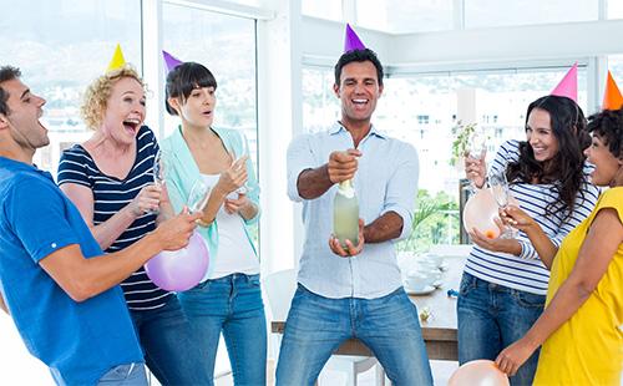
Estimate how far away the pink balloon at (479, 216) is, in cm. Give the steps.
Edge pixels: (485, 188), (485, 237)
True size ≈ 14.6 cm
Size in pixels = 237 - 188 = 49 px
Focal length ≈ 840 px
Depth = focal length · true size / size in pixels = 840 · 14.6 / 49 = 250.3 cm
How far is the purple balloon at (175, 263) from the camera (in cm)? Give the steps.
Edge pixels: (150, 280), (207, 244)
True size ≈ 18.3 cm
Size in pixels = √((207 - 150)² + (280 - 244)²) = 67 px
Depth = focal length · true size / size in pixels = 840 · 18.3 / 67 = 229.4 cm
